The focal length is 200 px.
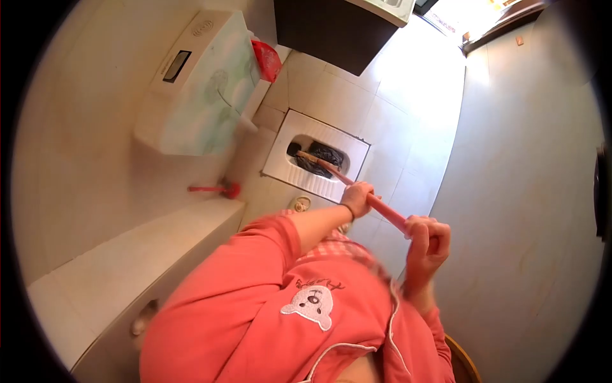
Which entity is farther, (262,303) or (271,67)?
(271,67)

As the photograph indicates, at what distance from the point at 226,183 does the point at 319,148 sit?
659 mm

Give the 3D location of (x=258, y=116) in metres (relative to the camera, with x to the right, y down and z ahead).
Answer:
(-0.344, -0.511, 1.213)

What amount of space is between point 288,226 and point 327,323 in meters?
0.188

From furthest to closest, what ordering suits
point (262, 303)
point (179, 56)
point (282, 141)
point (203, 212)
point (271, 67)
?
point (282, 141), point (203, 212), point (271, 67), point (179, 56), point (262, 303)

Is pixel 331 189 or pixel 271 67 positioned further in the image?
pixel 331 189

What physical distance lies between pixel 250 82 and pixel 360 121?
903mm

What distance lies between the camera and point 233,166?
48.12 inches

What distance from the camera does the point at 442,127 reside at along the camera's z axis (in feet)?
4.392

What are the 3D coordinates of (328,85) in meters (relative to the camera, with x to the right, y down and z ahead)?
(0.130, -0.760, 1.245)

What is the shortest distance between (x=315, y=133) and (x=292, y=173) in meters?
0.308

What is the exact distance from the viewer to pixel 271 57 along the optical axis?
1.901 ft

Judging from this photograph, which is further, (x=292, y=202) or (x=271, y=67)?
(x=292, y=202)

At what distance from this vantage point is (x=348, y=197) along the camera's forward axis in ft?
1.578

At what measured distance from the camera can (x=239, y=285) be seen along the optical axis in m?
0.159

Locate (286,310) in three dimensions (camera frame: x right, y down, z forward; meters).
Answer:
(-0.021, 0.101, 0.146)

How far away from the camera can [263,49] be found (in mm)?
518

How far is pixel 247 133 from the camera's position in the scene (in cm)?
115.7

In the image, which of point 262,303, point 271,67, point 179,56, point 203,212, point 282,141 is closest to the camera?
point 262,303

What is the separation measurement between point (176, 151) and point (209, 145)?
0.177 m

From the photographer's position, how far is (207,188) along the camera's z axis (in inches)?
35.65

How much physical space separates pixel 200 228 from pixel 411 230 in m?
0.658

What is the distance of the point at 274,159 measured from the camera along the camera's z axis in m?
1.262
